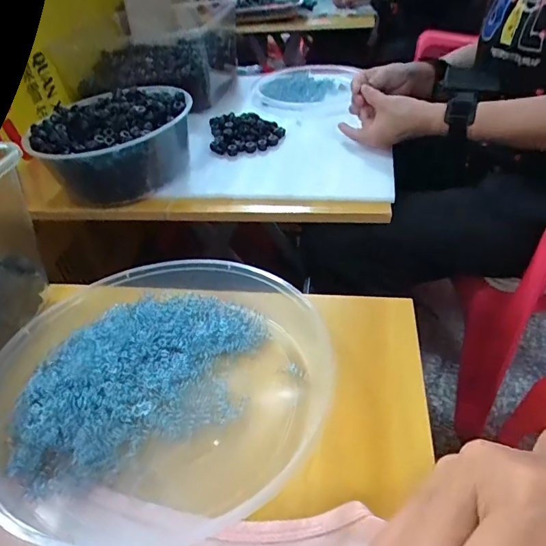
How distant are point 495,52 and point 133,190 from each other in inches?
20.79

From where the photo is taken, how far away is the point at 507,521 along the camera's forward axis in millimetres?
140

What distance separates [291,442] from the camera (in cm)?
29.6

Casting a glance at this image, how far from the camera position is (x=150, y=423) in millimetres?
307

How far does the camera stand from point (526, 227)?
2.005 ft

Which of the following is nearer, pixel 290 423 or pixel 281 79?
pixel 290 423

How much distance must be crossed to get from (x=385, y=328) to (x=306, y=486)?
141mm

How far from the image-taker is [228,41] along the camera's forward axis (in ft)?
3.32

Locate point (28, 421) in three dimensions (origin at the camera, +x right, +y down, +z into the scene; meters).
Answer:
(-0.161, 0.098, 0.301)

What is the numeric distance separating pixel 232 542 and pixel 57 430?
0.13 metres

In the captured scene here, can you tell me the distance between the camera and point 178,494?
273 mm

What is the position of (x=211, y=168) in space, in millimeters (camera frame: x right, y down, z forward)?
(-94, -158, 695)

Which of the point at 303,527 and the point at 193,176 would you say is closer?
the point at 303,527

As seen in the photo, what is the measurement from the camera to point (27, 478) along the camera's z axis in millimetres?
276

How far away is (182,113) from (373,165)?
0.27 meters

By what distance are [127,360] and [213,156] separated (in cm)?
44.4

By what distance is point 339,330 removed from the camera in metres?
0.35

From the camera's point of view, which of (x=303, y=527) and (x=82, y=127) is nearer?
(x=303, y=527)

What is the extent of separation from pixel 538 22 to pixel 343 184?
300 mm

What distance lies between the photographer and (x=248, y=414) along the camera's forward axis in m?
0.31

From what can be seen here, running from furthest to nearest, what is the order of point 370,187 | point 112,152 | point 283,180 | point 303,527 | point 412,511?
point 283,180 > point 370,187 > point 112,152 > point 303,527 > point 412,511

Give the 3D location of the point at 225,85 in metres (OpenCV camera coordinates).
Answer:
(-0.093, -0.368, 0.897)

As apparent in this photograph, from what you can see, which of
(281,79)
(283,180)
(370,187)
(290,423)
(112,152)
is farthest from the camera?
(281,79)
